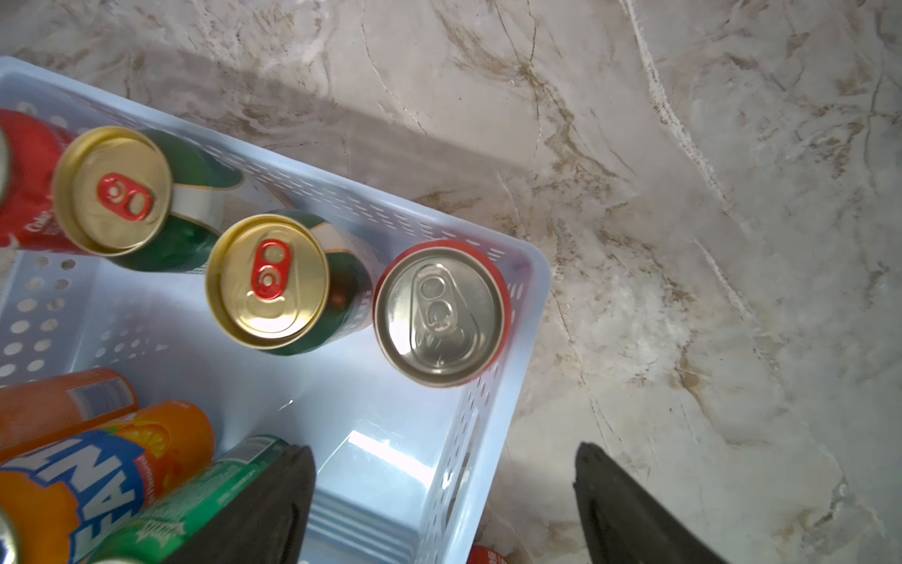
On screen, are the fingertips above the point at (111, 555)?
Yes.
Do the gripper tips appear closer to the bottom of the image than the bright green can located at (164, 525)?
No.
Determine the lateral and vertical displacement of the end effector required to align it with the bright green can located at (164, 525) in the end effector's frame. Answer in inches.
Shift 5.2in left and 2.9in down.
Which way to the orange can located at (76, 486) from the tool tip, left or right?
Going by the photo, left.
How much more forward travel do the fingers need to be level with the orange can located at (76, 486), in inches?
Roughly 1.3in.
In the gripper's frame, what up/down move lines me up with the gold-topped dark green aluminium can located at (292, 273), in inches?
Shift 1.2in up.
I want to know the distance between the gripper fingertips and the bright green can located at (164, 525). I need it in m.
Estimated at 0.153m.
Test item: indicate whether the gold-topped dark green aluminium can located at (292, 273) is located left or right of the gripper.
Going by the photo, left.
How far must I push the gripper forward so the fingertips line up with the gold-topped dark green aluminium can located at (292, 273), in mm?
59mm.
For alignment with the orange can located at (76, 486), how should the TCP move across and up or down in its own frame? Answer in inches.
It's 7.2in left and 2.7in down in the gripper's frame.
